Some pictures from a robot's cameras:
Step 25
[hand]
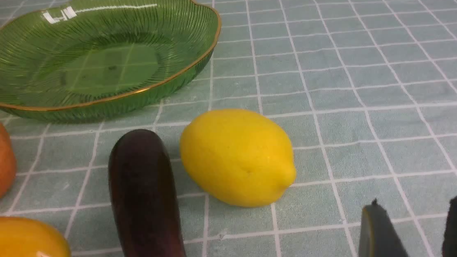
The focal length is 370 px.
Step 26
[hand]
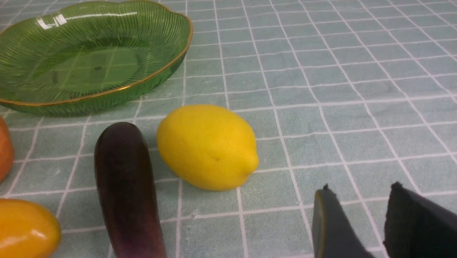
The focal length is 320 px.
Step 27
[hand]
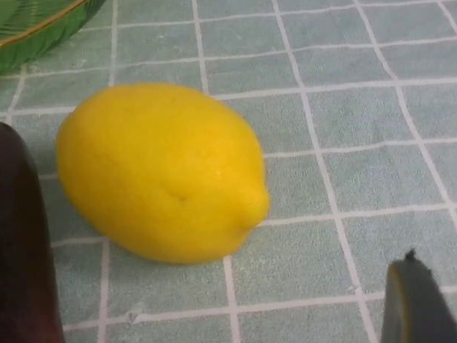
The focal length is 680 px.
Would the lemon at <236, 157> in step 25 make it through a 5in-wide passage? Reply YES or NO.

YES

